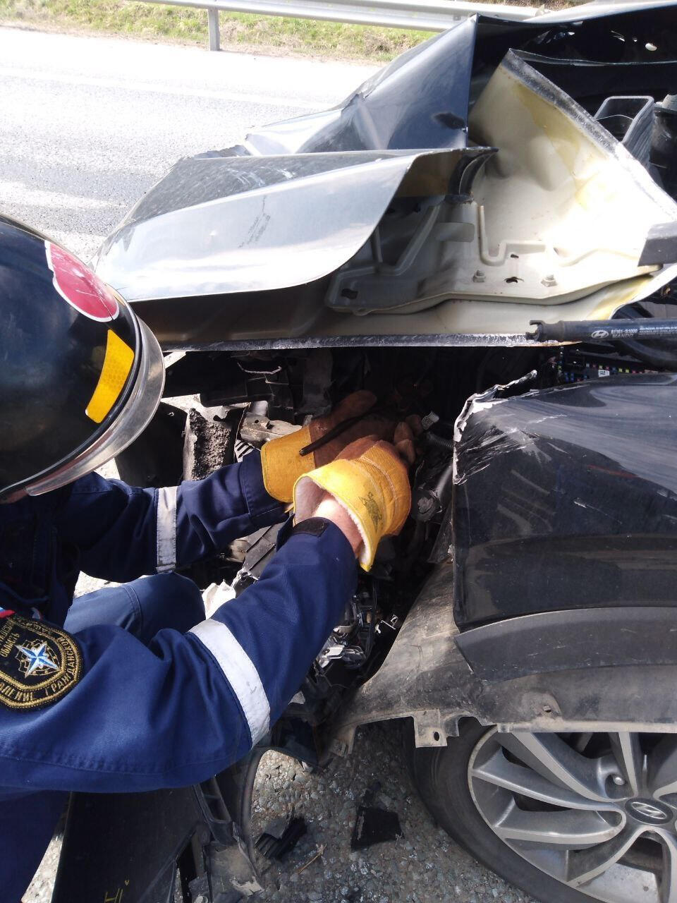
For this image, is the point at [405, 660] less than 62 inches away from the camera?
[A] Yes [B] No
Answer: A
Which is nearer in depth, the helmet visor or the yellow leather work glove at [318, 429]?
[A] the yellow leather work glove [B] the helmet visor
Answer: B
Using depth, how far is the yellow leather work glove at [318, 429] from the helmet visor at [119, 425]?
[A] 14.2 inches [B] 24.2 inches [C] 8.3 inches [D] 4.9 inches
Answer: A
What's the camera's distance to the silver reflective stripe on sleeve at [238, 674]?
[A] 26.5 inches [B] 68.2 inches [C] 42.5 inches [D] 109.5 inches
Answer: C
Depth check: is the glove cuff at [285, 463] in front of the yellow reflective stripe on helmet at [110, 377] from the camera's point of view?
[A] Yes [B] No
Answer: B
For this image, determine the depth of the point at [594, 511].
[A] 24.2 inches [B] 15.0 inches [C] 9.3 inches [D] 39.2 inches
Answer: D
